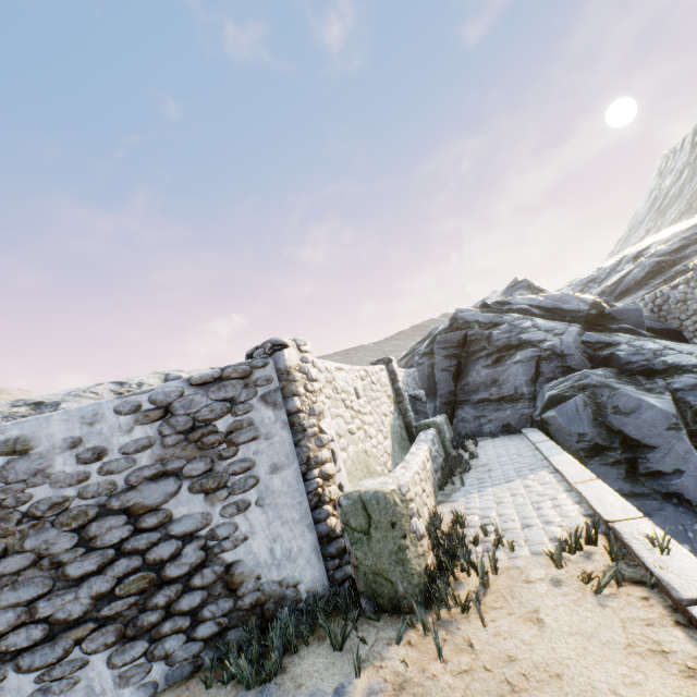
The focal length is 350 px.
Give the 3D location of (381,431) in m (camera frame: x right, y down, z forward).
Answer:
(0.72, 1.81, 7.59)

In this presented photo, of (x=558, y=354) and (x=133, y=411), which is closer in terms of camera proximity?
(x=133, y=411)

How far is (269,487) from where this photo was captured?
405 cm

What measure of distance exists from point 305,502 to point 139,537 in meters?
1.74

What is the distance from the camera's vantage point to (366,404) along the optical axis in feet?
23.6

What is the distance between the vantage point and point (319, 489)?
4.14 metres

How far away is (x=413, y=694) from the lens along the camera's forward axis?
2.52 meters

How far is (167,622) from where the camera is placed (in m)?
3.53

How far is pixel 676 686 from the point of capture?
205 cm

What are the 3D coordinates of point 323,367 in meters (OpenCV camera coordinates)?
(-0.40, 0.31, 5.71)

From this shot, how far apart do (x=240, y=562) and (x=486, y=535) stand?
3071 mm

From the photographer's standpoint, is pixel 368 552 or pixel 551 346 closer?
pixel 368 552

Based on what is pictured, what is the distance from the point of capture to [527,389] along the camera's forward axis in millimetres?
10375

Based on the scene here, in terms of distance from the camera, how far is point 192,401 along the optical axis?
4.06 metres

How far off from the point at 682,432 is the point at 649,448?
2.28ft

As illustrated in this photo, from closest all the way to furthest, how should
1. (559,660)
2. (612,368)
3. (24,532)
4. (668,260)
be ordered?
1. (559,660)
2. (24,532)
3. (612,368)
4. (668,260)

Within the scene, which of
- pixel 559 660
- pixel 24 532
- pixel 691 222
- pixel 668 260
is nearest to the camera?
pixel 559 660

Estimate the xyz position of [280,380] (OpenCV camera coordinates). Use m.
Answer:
(-0.85, 0.40, 4.34)

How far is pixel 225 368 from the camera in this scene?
4.25 m

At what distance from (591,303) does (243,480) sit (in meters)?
12.9

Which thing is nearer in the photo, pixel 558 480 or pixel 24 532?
pixel 24 532

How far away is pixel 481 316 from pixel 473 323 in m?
0.47

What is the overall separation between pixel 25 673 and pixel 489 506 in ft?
18.7
